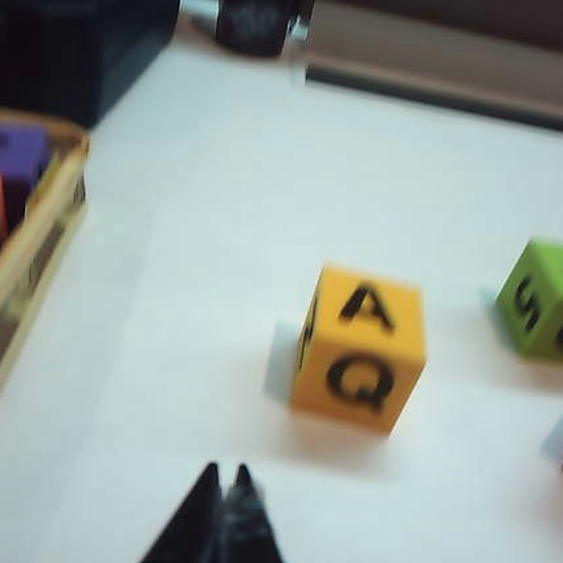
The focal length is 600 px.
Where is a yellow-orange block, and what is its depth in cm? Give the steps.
Pixel: (362, 341)
Endpoints: (343, 419), (382, 280)
Apparent span = sqrt((382 - 343)^2 + (419 - 280)^2) = 144 px
Physical span: about 6.8 cm
Distance from the camera = focal length * physical span / apparent span = 600 * 6.8 / 144 = 28.3 cm
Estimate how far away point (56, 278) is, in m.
0.321
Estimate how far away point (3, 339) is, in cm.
26.7
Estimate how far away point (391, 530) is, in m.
0.249
